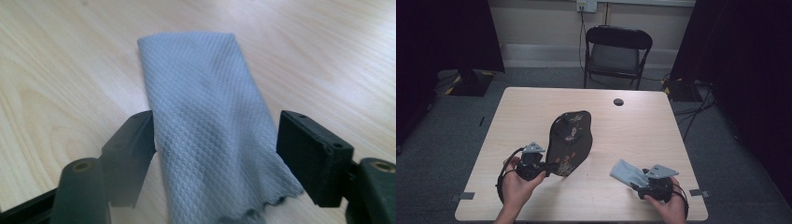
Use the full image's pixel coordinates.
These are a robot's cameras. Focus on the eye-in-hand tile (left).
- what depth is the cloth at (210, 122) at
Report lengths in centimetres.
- 10.9 centimetres
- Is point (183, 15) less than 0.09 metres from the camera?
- no
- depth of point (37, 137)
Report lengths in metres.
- 0.118 metres
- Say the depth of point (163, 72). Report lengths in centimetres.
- 13.4 centimetres
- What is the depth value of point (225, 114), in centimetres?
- 11.2 centimetres
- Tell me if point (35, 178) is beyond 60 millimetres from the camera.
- yes
